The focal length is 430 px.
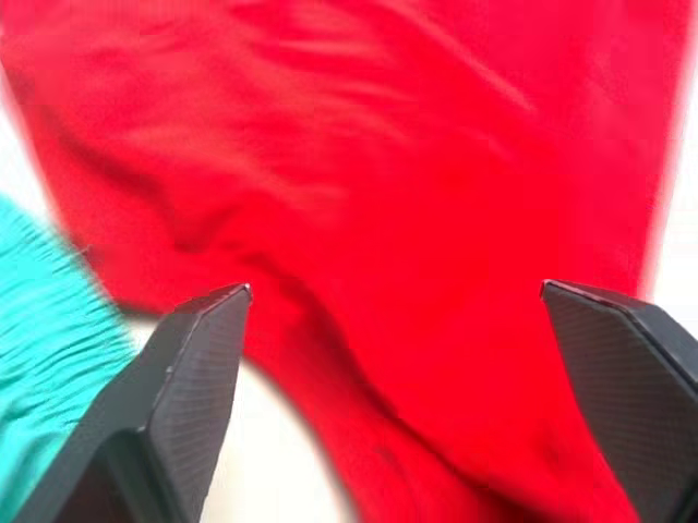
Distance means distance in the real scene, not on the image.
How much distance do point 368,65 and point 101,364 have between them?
0.613ft

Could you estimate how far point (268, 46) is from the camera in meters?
0.229

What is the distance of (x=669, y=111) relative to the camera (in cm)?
22.5

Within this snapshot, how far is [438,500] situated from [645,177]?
0.175 meters

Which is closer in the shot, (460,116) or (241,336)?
(241,336)

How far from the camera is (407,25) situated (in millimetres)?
241

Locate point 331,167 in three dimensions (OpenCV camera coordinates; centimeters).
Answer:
(-0.8, -4.1, 19.0)

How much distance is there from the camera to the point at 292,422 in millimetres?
137

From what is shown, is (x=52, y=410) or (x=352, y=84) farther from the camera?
(x=352, y=84)

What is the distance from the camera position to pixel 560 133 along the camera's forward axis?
0.207 meters

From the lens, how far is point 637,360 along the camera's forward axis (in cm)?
6.9

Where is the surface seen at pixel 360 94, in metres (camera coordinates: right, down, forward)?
(0.006, -0.084, 0.216)

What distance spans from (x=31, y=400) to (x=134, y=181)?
0.102 metres

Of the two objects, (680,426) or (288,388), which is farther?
(288,388)

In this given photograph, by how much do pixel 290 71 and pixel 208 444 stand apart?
19.7cm

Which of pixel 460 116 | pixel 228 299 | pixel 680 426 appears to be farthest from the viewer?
pixel 460 116

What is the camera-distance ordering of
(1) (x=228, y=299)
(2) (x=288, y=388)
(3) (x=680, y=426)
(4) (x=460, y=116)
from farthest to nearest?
(4) (x=460, y=116), (2) (x=288, y=388), (1) (x=228, y=299), (3) (x=680, y=426)

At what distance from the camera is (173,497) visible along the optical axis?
6.1cm

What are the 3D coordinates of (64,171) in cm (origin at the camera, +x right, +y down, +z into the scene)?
(-12.4, -3.9, 18.4)

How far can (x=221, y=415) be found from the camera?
3.09 inches

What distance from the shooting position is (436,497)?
125mm

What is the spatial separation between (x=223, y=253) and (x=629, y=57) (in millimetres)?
251

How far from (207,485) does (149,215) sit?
0.128 metres
